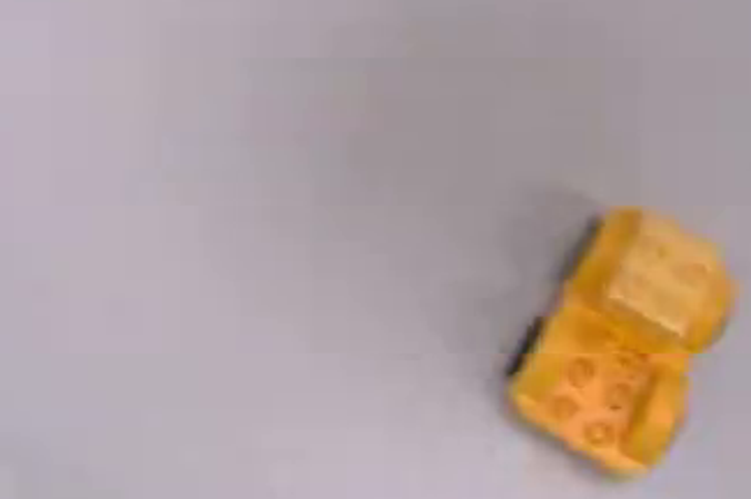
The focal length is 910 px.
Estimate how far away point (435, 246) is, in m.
0.366
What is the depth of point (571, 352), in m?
0.323
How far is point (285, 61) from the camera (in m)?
0.400
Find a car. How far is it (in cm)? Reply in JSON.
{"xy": [622, 340], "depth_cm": 33.3}
